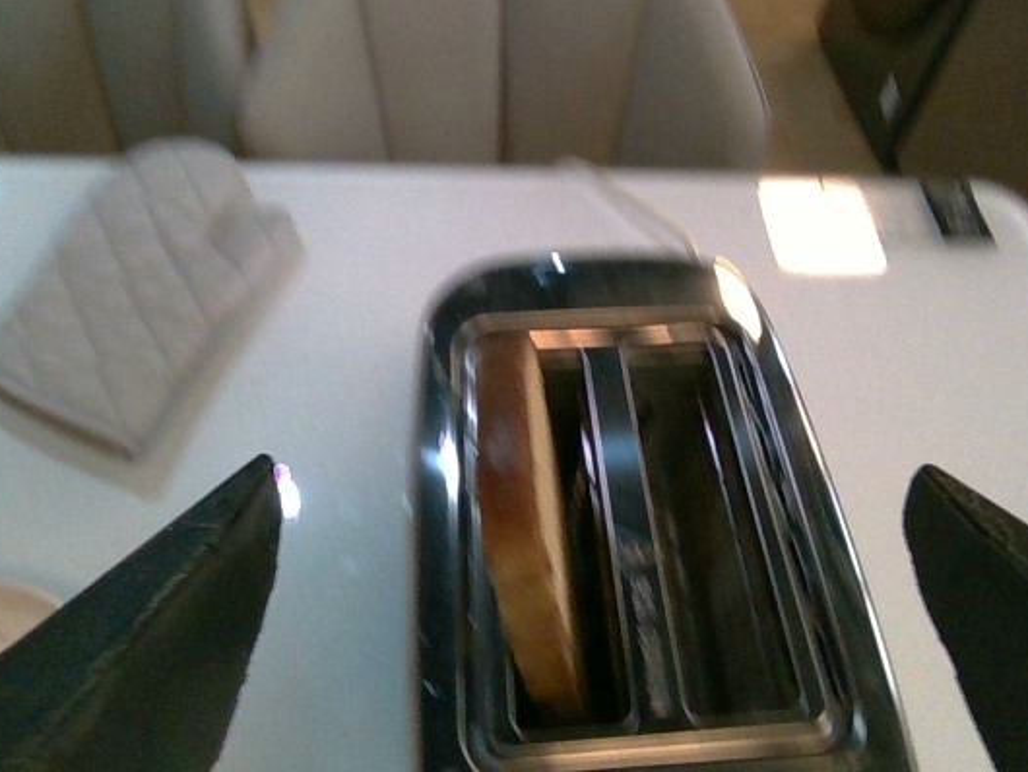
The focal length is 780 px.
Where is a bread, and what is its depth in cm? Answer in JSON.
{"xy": [524, 520], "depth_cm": 23.3}
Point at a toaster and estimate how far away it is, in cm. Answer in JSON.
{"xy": [443, 482], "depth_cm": 28.4}
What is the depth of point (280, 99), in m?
0.704
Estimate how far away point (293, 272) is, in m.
0.597
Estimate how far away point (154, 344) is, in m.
0.517
